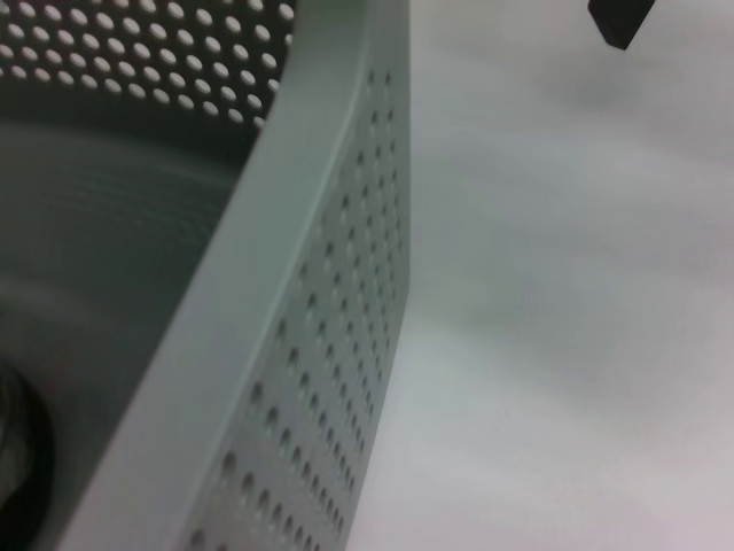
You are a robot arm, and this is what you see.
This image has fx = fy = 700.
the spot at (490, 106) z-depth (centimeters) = 29.1
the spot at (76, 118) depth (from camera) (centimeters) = 28.1
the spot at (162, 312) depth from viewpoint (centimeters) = 24.9
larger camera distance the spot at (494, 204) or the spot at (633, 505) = spot at (494, 204)
